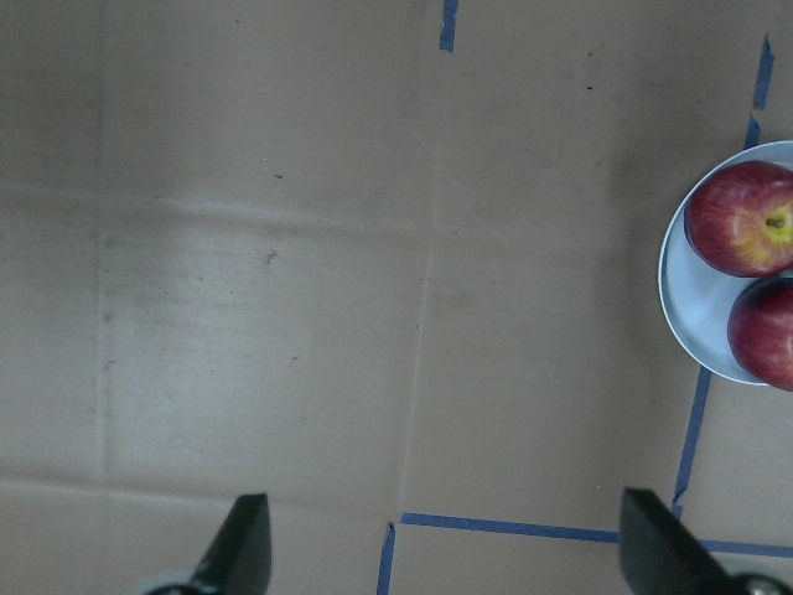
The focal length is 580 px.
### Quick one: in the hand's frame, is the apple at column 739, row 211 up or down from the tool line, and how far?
9.0 cm up

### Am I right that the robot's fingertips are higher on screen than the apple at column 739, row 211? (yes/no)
no

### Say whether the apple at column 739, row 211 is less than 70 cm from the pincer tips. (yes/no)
yes

